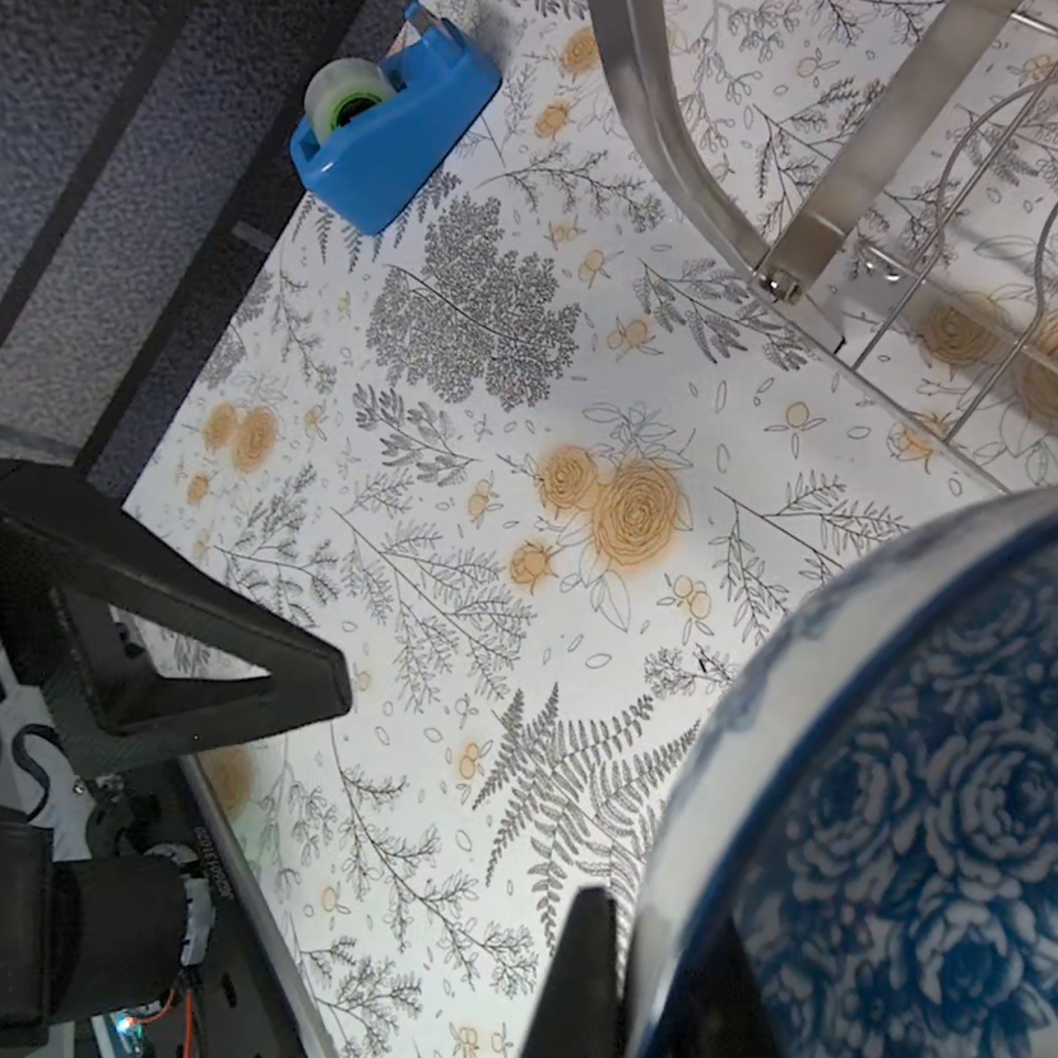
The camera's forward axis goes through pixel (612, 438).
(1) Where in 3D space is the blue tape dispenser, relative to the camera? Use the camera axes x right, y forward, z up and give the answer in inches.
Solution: [-5.3, 18.3, 6.6]
